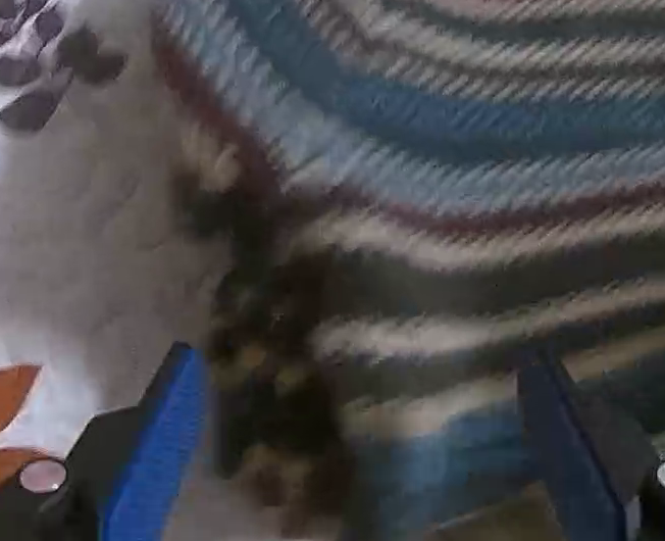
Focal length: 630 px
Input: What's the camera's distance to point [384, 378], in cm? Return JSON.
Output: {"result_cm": 15.2}
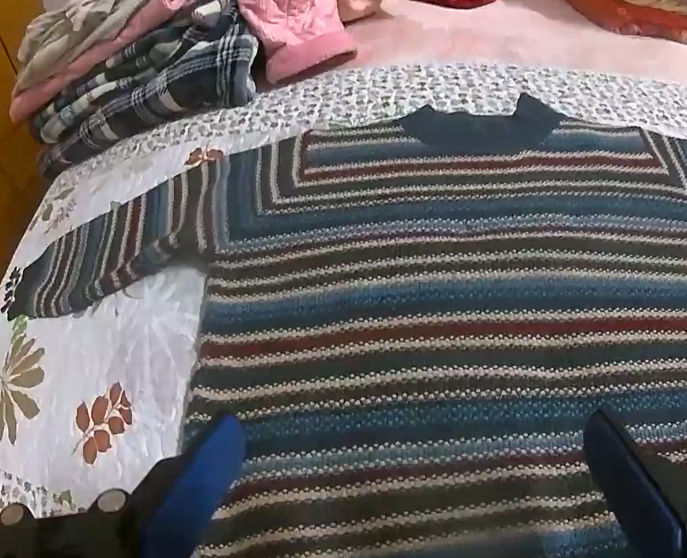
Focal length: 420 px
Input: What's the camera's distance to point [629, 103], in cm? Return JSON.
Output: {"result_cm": 44.5}
